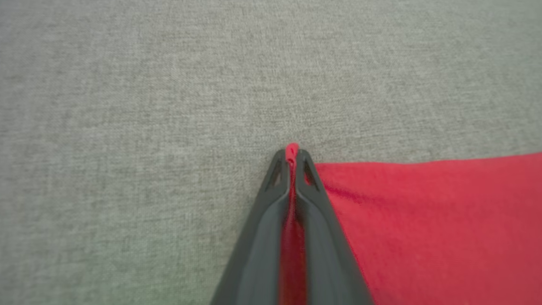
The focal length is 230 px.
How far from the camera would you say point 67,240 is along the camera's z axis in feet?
0.25

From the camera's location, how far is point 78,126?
0.09m

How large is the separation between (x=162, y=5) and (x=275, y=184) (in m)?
0.11

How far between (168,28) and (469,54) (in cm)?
16.5

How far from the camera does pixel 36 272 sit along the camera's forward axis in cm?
7.3

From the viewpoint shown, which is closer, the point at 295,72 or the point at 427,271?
the point at 427,271

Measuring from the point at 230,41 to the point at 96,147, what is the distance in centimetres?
7.3

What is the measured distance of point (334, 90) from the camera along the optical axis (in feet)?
0.34

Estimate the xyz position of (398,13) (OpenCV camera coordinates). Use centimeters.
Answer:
(7.8, -8.4, 13.2)

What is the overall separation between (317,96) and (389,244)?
6.6 cm

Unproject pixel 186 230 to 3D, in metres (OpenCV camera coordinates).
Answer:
(-0.029, 0.026, 0.080)

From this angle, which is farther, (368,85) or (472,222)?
(368,85)

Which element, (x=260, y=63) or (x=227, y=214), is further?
(x=260, y=63)

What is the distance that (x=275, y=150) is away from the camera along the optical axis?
0.301 feet

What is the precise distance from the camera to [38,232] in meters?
0.08

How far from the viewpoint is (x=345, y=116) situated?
0.328 ft

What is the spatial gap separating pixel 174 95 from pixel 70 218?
57mm

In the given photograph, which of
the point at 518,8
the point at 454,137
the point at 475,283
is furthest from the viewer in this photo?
the point at 518,8

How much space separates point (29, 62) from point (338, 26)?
0.486ft

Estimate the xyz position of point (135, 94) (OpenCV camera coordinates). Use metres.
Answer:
(-0.056, -0.024, 0.096)

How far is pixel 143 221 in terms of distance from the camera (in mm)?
80

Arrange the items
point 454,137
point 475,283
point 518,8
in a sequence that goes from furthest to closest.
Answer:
point 518,8 → point 454,137 → point 475,283

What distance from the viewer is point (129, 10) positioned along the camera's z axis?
0.378 ft
